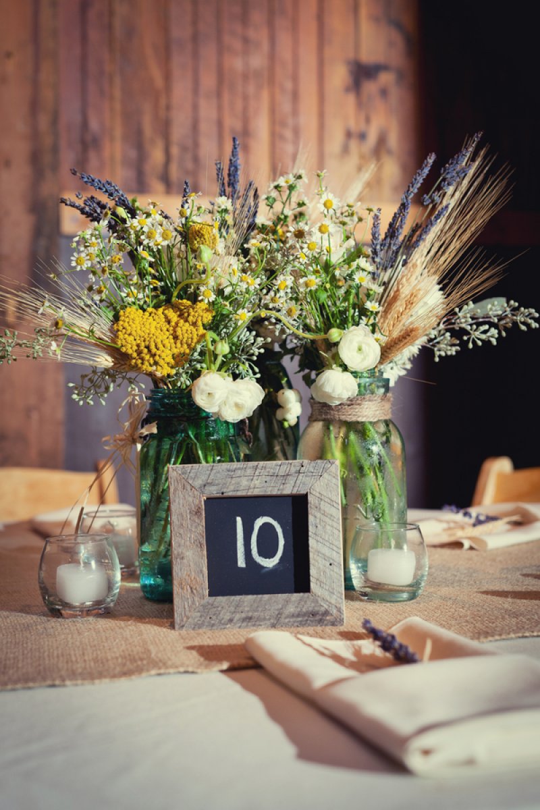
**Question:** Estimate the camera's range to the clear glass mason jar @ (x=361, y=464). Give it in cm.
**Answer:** 101.3 cm

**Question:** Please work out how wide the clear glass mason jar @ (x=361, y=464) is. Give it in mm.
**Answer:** 83 mm

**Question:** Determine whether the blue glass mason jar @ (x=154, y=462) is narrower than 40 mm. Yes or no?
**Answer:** No

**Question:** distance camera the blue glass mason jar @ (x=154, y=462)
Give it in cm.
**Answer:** 99.2 cm

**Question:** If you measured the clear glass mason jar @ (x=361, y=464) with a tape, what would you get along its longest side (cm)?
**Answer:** 17.1 cm

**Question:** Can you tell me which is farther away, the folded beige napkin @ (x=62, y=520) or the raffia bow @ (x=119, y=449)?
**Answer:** The folded beige napkin

